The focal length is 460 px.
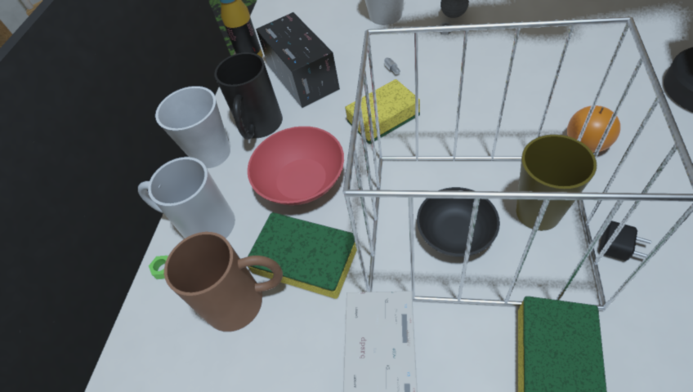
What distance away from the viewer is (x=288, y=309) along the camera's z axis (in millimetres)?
520

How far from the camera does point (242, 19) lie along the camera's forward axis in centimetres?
72.1

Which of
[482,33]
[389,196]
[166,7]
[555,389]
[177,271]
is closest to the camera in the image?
[389,196]

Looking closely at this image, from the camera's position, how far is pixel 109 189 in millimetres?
837

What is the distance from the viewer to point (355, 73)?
0.739 metres

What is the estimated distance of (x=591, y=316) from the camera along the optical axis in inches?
17.15

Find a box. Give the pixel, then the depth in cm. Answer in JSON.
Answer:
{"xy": [299, 59], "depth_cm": 66.3}

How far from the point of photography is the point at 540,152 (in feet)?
1.653

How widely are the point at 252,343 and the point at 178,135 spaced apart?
281 millimetres

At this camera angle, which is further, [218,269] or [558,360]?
[218,269]

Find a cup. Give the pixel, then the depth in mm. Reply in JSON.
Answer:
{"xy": [554, 169], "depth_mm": 520}

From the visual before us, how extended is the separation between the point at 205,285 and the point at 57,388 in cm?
42.9

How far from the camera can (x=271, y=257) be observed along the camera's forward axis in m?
0.529

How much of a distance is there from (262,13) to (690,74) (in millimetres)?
699

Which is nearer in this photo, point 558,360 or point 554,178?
point 558,360

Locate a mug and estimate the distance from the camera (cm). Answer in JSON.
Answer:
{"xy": [230, 291], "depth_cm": 45.4}

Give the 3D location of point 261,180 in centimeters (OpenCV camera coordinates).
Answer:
(-11.4, -2.1, 60.9)

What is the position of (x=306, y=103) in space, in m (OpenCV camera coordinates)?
(-0.063, -0.144, 0.704)

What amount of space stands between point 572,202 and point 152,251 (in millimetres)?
507

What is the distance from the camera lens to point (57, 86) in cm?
71.4
